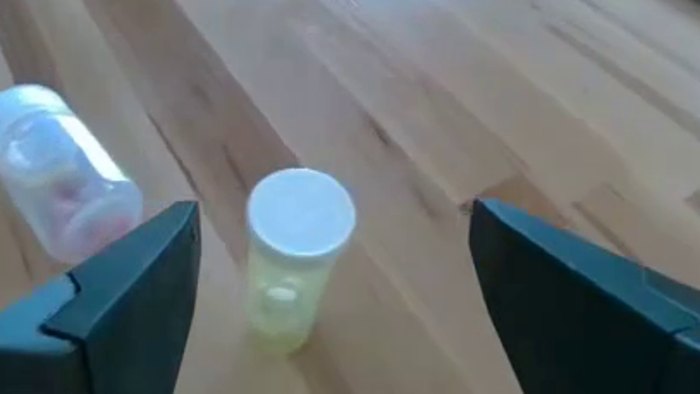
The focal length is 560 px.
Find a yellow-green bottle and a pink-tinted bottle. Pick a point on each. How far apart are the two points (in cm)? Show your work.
Yellow-green bottle: at (294, 253), depth: about 12.8 cm
Pink-tinted bottle: at (57, 174), depth: about 17.7 cm
Gap across the image: about 7.7 cm
Depth gap = 17.7 - 12.8 = 4.9 cm
Straight-line distance = sqrt(gap across the image^2 + depth gap^2) = sqrt(7.7^2 + 4.9^2) = 9.1 cm
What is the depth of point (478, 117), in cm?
25.6
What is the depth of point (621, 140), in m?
0.256
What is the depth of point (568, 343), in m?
0.076
